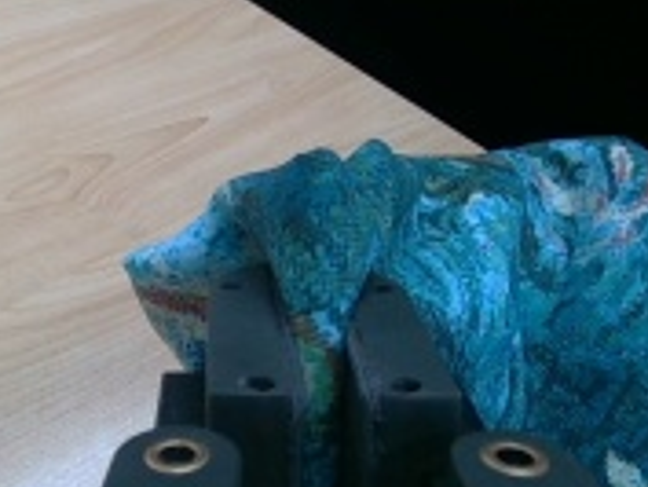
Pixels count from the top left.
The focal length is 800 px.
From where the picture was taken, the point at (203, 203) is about 35.5 centimeters away.
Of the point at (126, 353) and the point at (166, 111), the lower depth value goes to the point at (126, 353).
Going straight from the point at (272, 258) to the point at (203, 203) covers 25.0 centimeters.
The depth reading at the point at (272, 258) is 11.1 centimeters.
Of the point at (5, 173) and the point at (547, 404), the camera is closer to the point at (547, 404).
